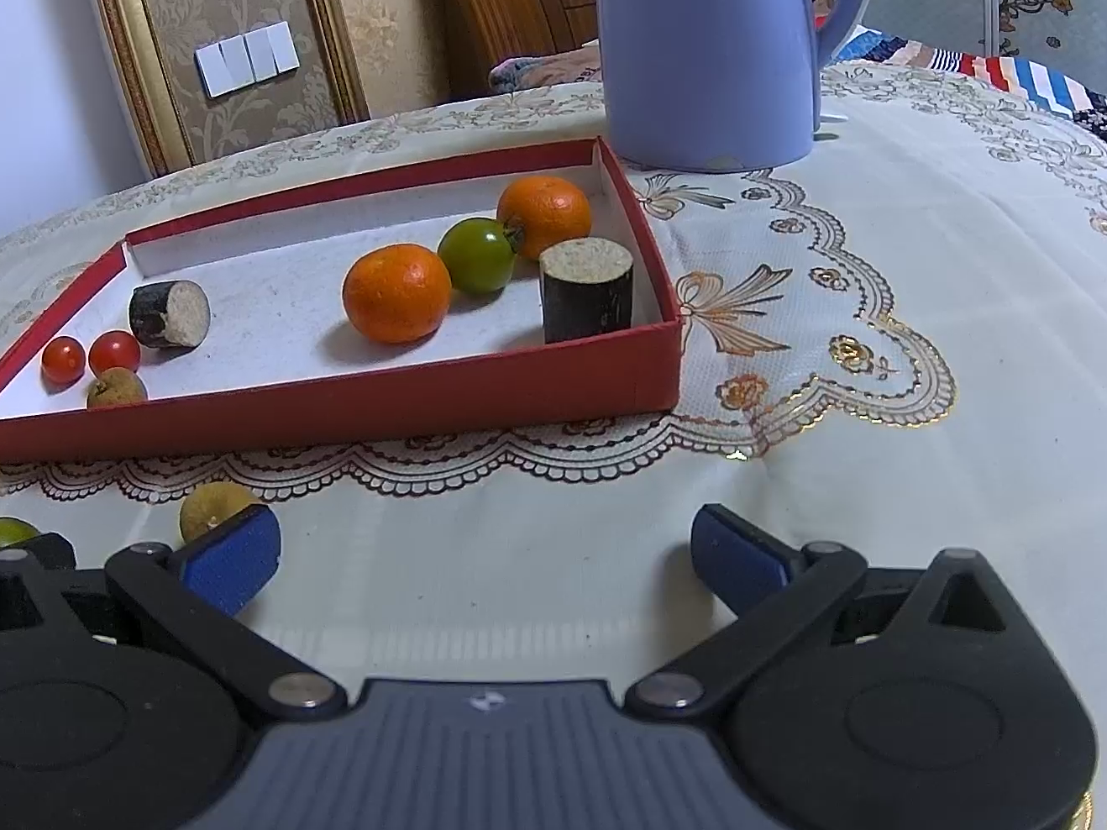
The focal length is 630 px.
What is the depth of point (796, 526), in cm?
15.1
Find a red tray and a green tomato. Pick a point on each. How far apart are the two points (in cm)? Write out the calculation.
Red tray: pixel (253, 369), depth ≈ 26.8 cm
Green tomato: pixel (477, 255), depth ≈ 25.8 cm
Gap in the image plane ≈ 11.1 cm
Depth gap = 26.8 - 25.8 = 1.0 cm
Total distance = √(gap in the image plane² + depth gap²) = √(11.1² + 1.0²) = 11.1 cm
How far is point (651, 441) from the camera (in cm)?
19.1
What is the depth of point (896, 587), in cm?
7.6
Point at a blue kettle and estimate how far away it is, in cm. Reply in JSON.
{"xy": [715, 50], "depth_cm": 32.7}
